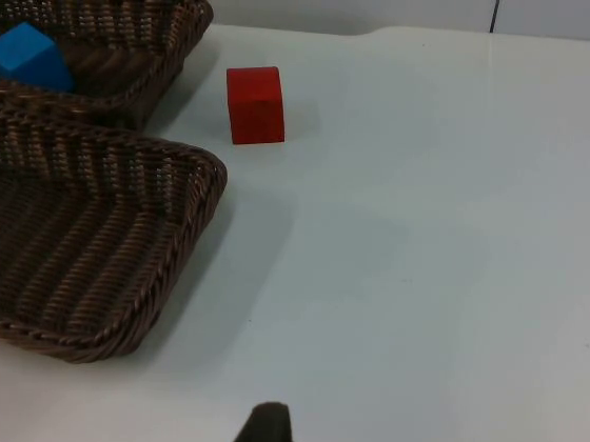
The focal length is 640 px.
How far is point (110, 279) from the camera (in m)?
0.475
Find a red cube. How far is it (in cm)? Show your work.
Location: (256, 104)
Edges: (253, 68), (257, 143)
Size in pixels = √((257 - 253)² + (143 - 68)²) = 75 px
Real size ≈ 6.7 cm
Distance from the camera = focal length · real size / size in pixels = 640 · 6.7 / 75 = 57.2 cm
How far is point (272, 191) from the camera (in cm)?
55.8
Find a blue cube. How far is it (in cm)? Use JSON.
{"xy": [26, 57], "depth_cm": 56.8}
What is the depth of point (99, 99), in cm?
52.7
